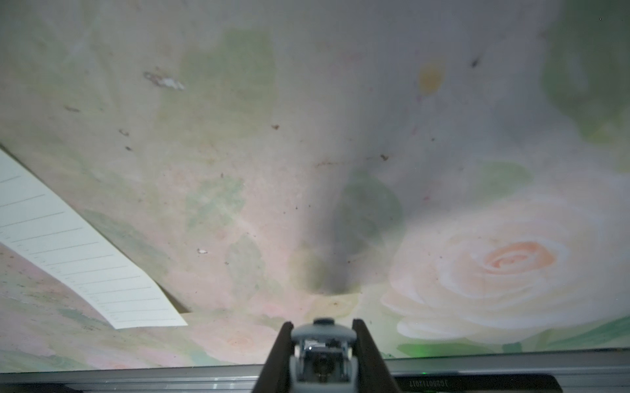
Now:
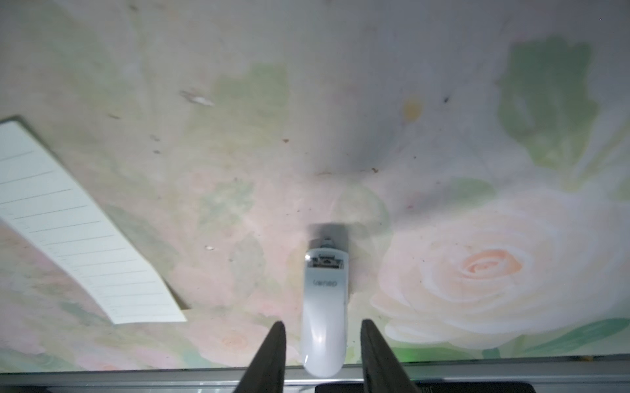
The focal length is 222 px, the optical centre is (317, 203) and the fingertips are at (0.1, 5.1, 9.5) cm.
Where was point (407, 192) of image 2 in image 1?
[423, 182]
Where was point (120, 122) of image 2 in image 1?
[80, 115]
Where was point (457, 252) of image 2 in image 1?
[480, 246]
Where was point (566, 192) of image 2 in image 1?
[617, 174]
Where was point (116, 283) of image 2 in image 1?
[110, 290]
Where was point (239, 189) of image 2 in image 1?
[227, 186]
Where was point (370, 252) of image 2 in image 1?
[380, 250]
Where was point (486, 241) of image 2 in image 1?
[515, 234]
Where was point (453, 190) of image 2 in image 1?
[479, 177]
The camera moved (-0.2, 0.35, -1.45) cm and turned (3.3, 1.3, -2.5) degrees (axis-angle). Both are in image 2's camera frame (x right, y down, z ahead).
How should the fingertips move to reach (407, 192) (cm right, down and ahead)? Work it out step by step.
Same point in image 1: (423, 182)
Lens distortion: small
Without the rotation = (423, 182) rotated by (-3.3, -1.3, 2.5) degrees = (417, 199)
Disparity in x = 417 - 407 = 10 px
Pixels from centre = 417 - 317 = 100 px
Depth = (focal length × move right - pixels from centre × move ahead) / disparity = (222 × (-0.2) - 100 × (-1.45)) / 10 = (-44.4 - (-145)) / 10 = 100.6 / 10 = 10.1 cm
Right of the camera = (x - centre x) × depth / focal length = (407 - 317) × 10.1 / 222 = 4.1 cm
Down from the camera = (y - centre y) × depth / focal length = (192 - 203) × 10.1 / 222 = -0.5 cm
Offset = (right, down, depth) - fingertips = (4.1, -0.5, 10.1) - (0.1, 5.1, 9.5) = (4.0, -5.6, 0.6) cm
Between the fingers? no
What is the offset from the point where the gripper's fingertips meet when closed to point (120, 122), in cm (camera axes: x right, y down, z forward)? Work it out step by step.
Same point in image 1: (80, 115)
Lens distortion: small
Without the rotation = (80, 115) rotated by (-3.3, -1.3, 2.5) degrees = (78, 117)
Disparity in x = 78 - 120 = -42 px
Pixels from centre = 78 - 317 = -239 px
Depth = (focal length × move right - pixels from centre × move ahead) / disparity = (222 × (-0.2) - (-239) × (-1.45)) / (-42) = (-44.4 - 346.55) / (-42) = -390.95 / (-42) = 9.3 cm
Right of the camera ≈ -8.3 cm
Down from the camera ≈ -3.2 cm
Offset = (right, down, depth) - fingertips = (-8.3, -3.2, 9.3) - (0.1, 5.1, 9.5) = (-8.4, -8.3, -0.2) cm
Between the fingers? no
